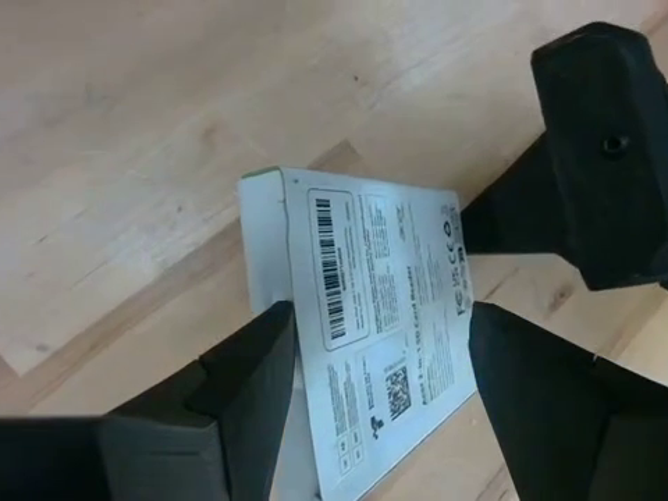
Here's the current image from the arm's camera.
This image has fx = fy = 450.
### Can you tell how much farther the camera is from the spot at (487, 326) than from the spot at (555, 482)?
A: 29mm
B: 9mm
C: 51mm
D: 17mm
A

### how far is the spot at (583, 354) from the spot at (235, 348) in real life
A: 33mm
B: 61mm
B

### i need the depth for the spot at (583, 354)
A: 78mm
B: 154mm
A

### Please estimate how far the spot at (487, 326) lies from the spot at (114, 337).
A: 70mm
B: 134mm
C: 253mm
B

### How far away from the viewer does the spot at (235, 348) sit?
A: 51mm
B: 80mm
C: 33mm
B

